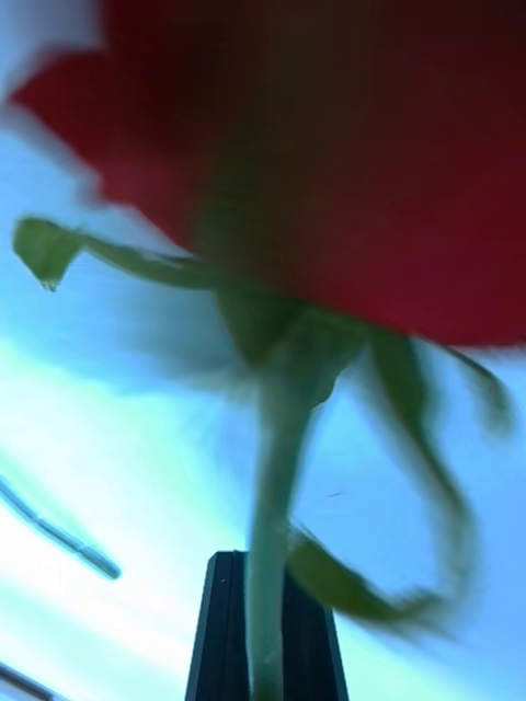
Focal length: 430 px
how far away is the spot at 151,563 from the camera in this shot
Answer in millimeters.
229 millimeters
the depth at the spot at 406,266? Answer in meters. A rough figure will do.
0.08 meters
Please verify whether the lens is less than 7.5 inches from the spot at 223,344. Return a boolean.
true
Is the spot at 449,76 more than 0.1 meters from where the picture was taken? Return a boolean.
false
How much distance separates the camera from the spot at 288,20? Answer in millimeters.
65 millimeters
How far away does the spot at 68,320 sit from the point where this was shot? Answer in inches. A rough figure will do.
5 inches
